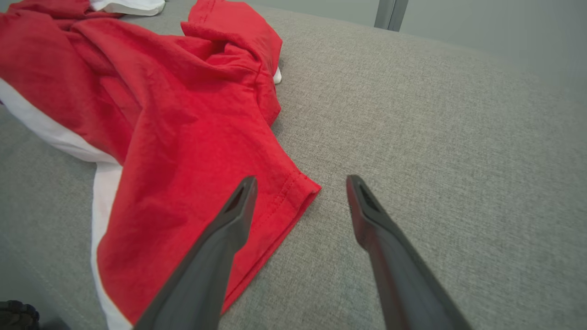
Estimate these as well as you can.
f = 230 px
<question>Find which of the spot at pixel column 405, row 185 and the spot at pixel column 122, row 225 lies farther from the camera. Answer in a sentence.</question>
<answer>From the camera's viewpoint, the farther of the spot at pixel column 405, row 185 and the spot at pixel column 122, row 225 is the spot at pixel column 405, row 185.</answer>
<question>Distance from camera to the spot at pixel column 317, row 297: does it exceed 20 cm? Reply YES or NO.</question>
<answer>NO.</answer>
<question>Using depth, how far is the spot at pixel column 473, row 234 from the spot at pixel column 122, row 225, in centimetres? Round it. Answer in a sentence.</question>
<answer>Measured in 3D, the distance from the spot at pixel column 473, row 234 to the spot at pixel column 122, row 225 is 21 cm.</answer>
